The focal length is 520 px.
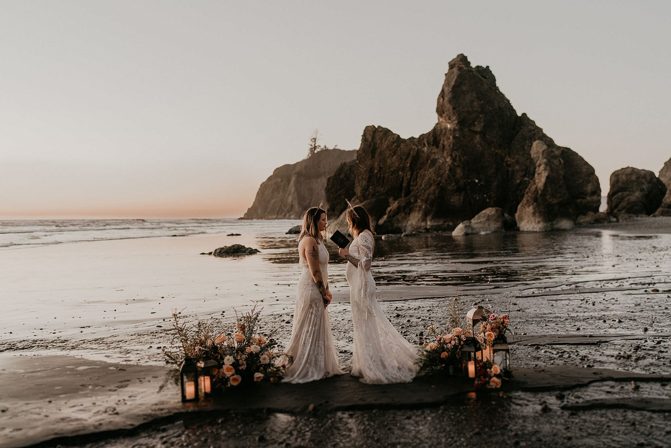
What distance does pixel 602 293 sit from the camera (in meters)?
15.1

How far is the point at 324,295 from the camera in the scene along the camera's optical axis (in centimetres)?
810

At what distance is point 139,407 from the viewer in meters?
6.90

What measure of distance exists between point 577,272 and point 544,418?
617 inches

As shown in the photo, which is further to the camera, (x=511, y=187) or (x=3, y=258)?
(x=511, y=187)

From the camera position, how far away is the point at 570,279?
1816cm

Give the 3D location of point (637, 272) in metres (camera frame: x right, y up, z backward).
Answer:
(11.25, -1.80, -19.25)

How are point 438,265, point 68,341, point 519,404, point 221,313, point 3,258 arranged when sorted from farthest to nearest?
point 3,258 > point 438,265 > point 221,313 > point 68,341 > point 519,404

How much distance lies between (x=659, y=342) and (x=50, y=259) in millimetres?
33284

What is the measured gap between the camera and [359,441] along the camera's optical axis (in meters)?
5.65

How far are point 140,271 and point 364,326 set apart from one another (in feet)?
65.1

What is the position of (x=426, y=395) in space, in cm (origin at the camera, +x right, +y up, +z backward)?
(124, -233, -703)

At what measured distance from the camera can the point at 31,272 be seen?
82.9 feet

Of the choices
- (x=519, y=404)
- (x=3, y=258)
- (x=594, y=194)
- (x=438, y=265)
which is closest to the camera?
(x=519, y=404)

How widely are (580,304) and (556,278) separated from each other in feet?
16.9

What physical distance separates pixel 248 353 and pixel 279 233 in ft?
212

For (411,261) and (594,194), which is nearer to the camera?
(411,261)

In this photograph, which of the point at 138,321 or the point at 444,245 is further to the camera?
the point at 444,245

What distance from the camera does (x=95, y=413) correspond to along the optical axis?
675 cm

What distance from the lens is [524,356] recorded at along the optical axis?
8.86 metres

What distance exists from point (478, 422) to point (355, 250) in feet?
10.5

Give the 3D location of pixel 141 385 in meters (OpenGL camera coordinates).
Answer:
(-2.98, -2.47, -7.92)

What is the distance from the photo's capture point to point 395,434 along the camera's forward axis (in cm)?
580
